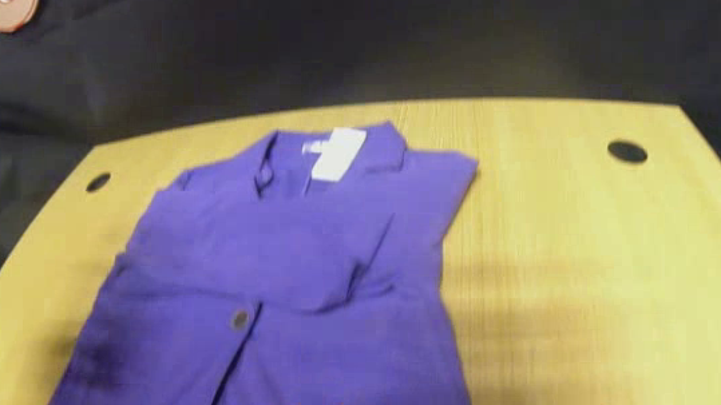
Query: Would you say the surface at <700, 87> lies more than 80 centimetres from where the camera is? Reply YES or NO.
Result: NO.
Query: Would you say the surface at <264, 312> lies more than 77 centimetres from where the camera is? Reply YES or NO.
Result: NO.
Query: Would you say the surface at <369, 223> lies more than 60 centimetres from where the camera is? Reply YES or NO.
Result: NO.
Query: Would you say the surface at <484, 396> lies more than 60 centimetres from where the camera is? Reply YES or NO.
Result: NO.
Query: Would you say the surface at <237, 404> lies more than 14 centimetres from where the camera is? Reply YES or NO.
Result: YES.
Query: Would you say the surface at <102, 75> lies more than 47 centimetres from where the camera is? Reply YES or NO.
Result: YES.
